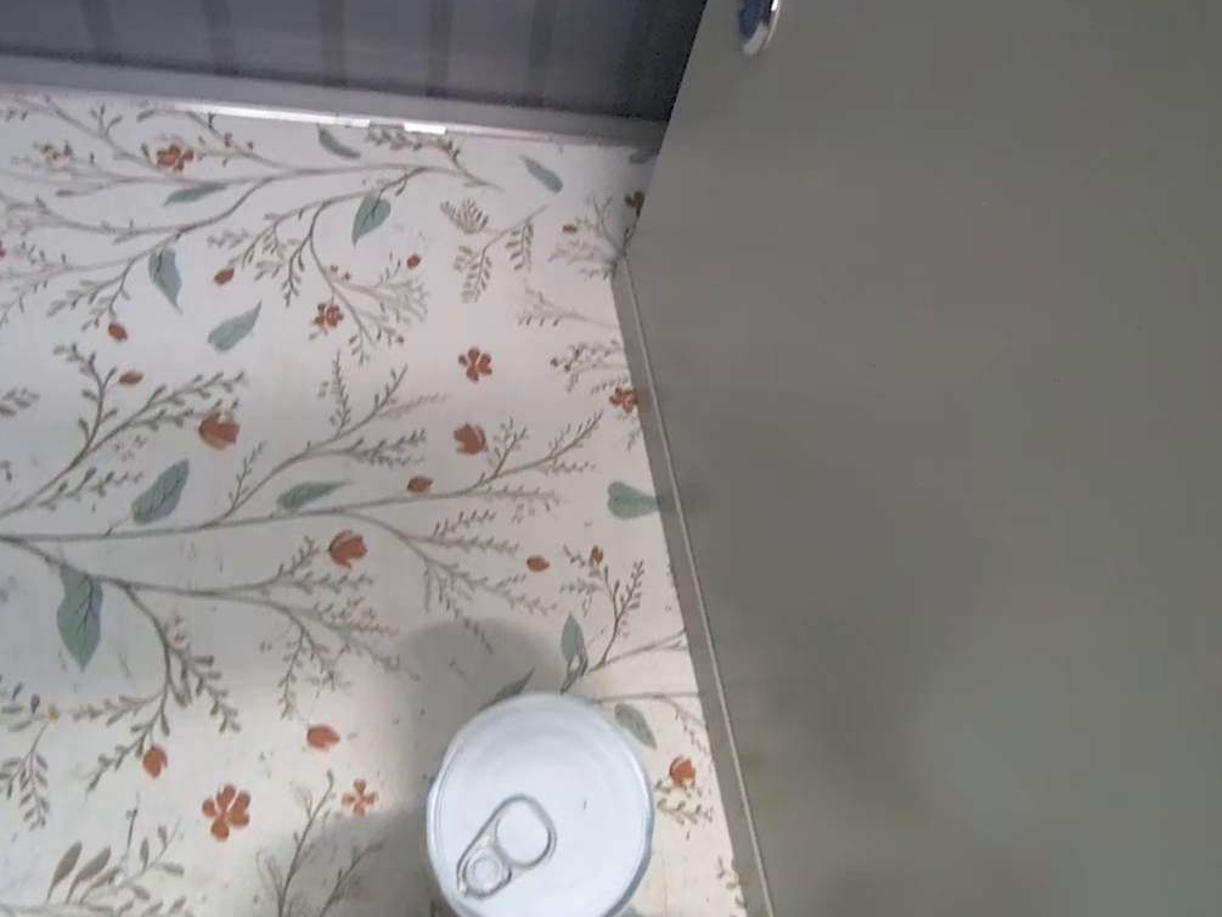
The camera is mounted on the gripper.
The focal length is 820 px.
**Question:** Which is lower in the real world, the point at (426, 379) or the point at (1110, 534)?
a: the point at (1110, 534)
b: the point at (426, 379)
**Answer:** b

